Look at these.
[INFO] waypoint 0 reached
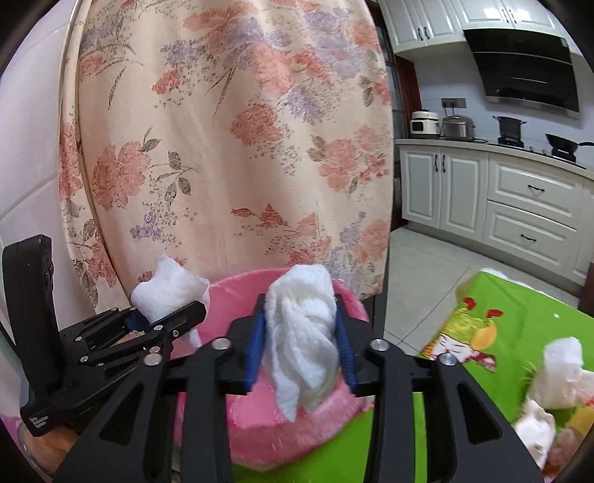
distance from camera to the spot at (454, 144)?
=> About 1.189 m.
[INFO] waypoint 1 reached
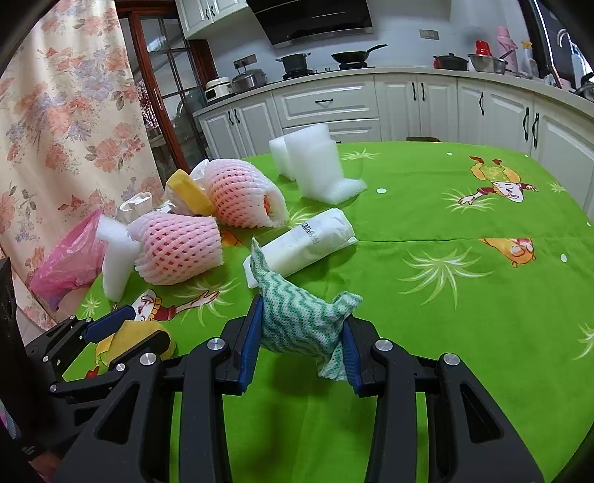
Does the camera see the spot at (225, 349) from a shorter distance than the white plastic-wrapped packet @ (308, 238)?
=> Yes.
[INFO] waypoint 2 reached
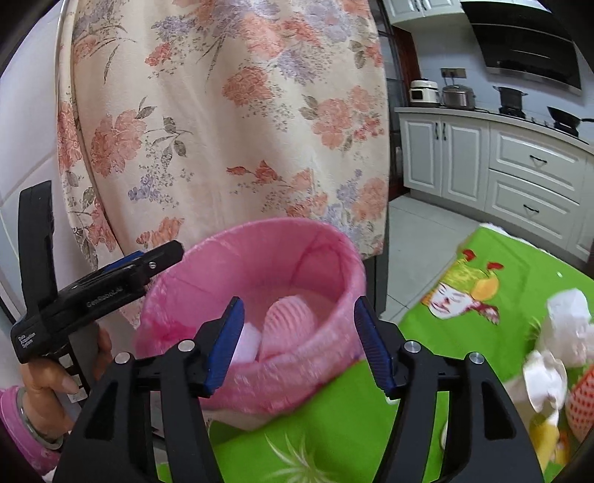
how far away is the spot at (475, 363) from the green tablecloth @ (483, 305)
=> About 0.206 m.
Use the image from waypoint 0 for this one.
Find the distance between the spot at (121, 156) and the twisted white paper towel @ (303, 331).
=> About 0.325 m.
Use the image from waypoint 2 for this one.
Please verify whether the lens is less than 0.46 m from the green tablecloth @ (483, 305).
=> Yes.
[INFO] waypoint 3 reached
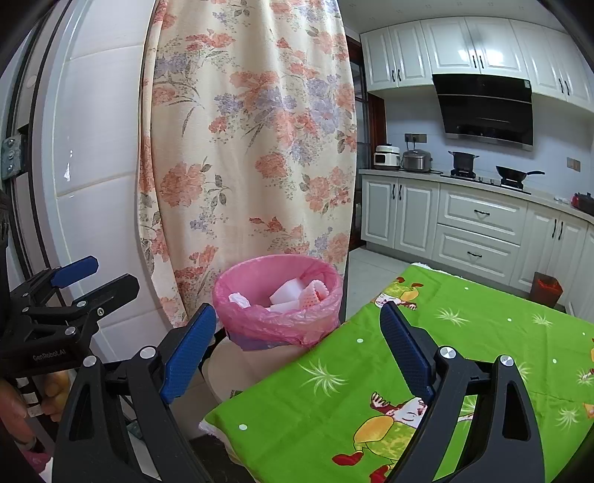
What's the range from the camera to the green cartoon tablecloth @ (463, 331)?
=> About 0.324 m.
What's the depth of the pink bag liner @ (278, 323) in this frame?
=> About 0.307 m.
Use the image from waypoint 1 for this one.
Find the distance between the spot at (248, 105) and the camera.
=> About 1.529 m.
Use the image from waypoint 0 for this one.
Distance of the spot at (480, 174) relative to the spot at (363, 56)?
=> About 1.267 m.
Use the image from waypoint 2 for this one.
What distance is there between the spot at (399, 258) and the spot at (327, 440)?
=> About 1.239 m.
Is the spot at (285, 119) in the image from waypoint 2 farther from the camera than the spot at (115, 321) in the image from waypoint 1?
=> Yes.
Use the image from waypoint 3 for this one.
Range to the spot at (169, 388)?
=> About 0.061 m.
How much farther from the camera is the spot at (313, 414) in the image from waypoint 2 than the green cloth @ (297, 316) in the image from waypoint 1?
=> 0.060 m.
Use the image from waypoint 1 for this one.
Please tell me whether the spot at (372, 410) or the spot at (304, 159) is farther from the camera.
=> The spot at (304, 159).
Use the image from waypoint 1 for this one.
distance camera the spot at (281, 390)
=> About 0.123 m.
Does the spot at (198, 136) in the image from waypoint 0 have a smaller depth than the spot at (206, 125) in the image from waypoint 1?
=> Yes.
